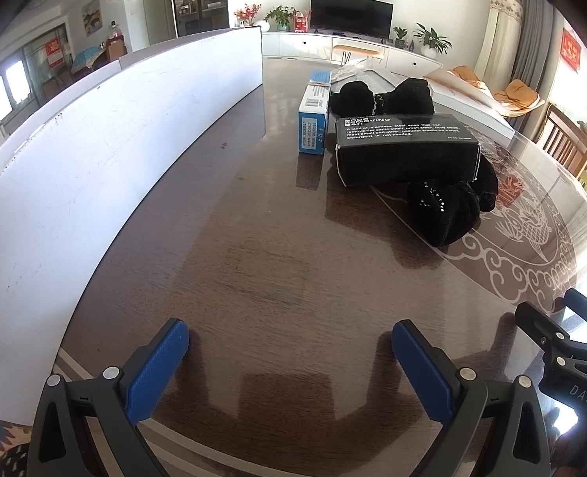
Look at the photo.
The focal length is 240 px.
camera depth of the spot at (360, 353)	0.107 m.
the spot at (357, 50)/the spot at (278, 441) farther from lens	The spot at (357, 50).
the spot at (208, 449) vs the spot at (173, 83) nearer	The spot at (208, 449).
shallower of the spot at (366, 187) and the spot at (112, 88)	The spot at (112, 88).
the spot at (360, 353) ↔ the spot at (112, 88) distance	0.214 m.
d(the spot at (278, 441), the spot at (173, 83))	0.253 m.
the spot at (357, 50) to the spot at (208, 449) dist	2.748 m.
